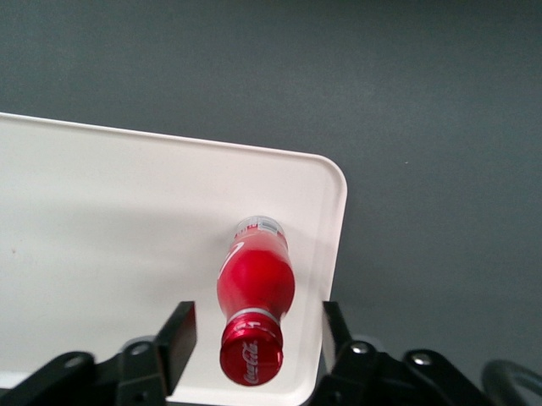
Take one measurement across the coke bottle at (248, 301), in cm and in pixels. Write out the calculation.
Actual span ≈ 4.1 cm
Opposite edges: (218, 301), (292, 301)
Span in the image = 292 - 218 = 74 px
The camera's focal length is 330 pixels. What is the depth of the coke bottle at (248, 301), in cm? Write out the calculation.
Distance = focal length · actual span / span in the image = 330 · 4.1 / 74 = 18.3 cm
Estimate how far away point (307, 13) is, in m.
0.283
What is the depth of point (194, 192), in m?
0.300
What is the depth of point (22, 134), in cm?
28.2
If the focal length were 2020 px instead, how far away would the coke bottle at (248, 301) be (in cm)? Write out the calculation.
Distance = focal length · actual span / span in the image = 2020 · 4.1 / 74 = 111.9 cm
